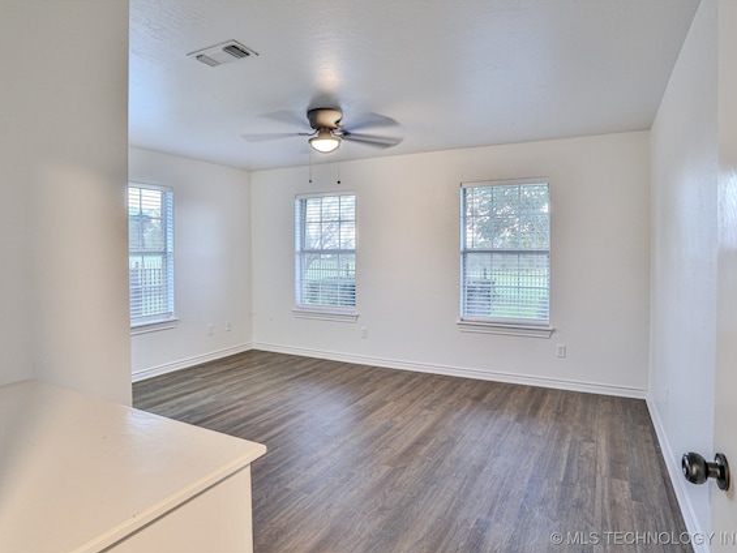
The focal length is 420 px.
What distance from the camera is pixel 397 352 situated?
497cm

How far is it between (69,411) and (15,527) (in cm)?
53

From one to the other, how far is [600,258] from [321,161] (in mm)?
3296

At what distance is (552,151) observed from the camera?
409 centimetres

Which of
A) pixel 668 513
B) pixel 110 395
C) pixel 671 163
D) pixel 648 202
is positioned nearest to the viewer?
pixel 110 395

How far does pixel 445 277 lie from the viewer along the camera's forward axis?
4618 mm

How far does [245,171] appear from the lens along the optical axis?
574 centimetres

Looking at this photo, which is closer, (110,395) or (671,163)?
(110,395)

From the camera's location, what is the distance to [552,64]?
95.8 inches

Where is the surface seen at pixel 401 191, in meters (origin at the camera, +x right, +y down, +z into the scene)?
(0.38, -0.99, 4.82)

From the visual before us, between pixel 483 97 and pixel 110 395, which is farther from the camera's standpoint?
pixel 483 97

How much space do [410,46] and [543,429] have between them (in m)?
2.83

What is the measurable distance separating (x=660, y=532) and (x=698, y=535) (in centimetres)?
20

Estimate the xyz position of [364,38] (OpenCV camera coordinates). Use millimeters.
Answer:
(-20, -1223, 2137)

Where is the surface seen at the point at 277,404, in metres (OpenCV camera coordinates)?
(-0.82, 1.16, 3.75)

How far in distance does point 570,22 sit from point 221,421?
3.51 metres

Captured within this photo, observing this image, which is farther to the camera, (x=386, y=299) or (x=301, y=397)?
(x=386, y=299)

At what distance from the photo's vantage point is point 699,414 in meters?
1.83

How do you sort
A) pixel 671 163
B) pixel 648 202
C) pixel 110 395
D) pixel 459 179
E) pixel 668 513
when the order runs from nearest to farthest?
pixel 110 395, pixel 668 513, pixel 671 163, pixel 648 202, pixel 459 179

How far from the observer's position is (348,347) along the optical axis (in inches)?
208

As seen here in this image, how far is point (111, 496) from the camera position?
0.72 metres

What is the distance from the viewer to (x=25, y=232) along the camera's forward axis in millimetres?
1305

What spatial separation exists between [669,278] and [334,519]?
8.11 feet
